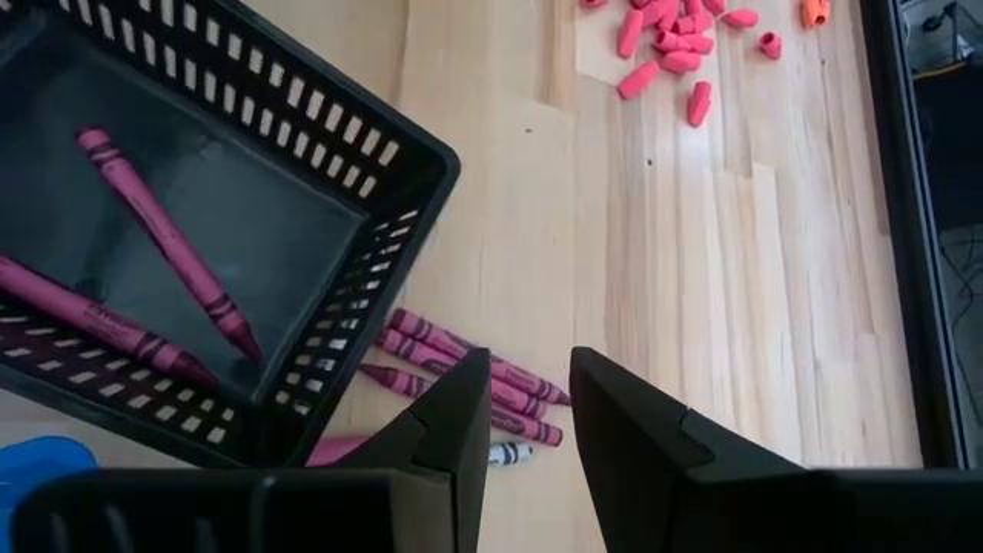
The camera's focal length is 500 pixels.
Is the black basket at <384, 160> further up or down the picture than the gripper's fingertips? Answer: Up
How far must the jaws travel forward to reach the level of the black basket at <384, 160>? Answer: 86 millimeters
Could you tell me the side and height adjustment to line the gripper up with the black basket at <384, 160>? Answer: Left 49 millimeters, then up 33 millimeters
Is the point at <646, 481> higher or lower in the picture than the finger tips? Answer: Lower
